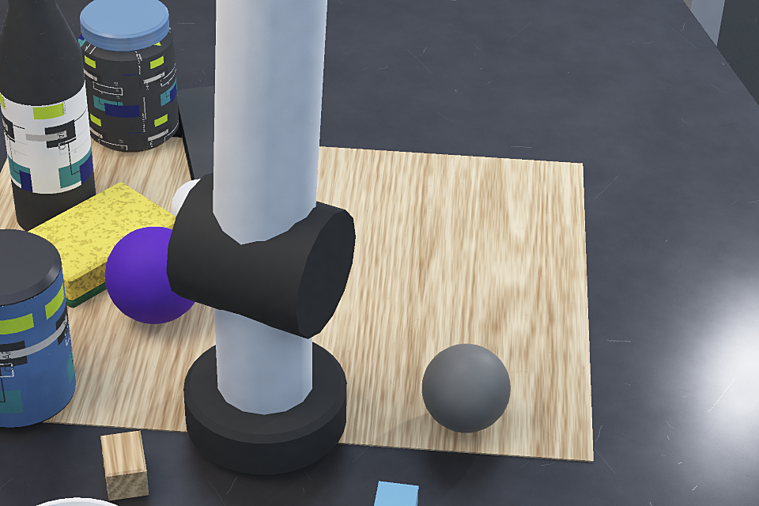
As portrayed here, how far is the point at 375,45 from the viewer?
143.8 centimetres

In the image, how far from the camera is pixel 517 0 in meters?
1.51

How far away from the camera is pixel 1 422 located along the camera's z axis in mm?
1047

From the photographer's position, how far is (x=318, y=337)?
113.2 centimetres

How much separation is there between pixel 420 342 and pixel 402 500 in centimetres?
17.0

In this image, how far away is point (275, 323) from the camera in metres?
0.96

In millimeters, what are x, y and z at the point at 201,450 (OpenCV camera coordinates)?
(-112, 124, 1036)

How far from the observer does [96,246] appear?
3.814 ft

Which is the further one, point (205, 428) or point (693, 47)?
point (693, 47)

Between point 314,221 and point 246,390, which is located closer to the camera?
point 314,221

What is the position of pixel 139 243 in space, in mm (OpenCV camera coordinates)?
(-160, -7, 1103)

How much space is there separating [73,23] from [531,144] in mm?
427

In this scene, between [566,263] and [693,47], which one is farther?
[693,47]

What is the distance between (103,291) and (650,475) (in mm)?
402

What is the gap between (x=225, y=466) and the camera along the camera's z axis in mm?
1027

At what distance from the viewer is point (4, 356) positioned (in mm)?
1012

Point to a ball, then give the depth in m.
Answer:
(144,277), 1.095 m

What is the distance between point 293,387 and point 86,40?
0.38 metres
